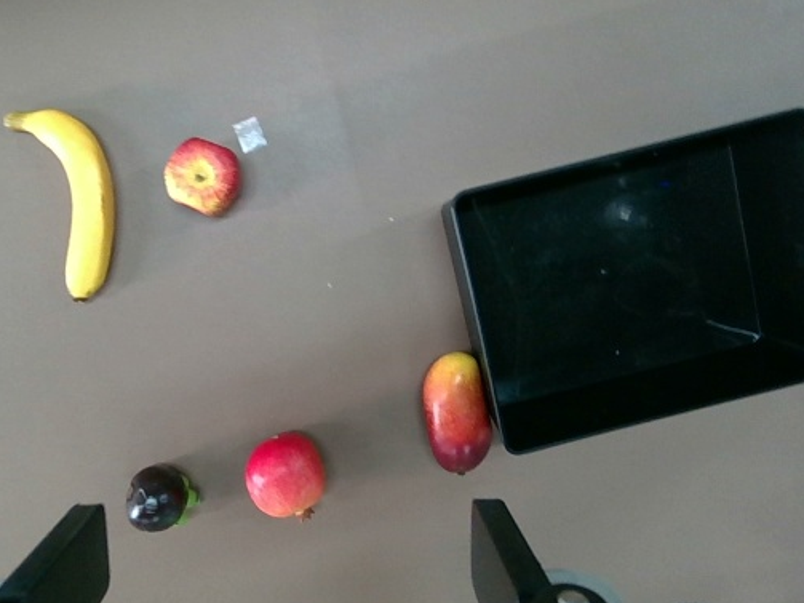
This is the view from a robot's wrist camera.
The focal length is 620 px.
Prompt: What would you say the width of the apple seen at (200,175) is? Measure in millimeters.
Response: Close to 70 mm.

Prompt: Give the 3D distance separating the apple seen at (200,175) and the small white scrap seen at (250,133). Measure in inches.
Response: Just about 3.1 in.

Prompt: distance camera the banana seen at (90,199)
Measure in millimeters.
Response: I'd say 584 mm.

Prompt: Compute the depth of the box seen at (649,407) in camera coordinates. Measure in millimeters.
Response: Estimated at 564 mm.

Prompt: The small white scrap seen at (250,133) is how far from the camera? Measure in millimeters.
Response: It's roughly 608 mm from the lens.

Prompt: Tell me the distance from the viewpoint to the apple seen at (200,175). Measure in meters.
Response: That's 0.559 m.

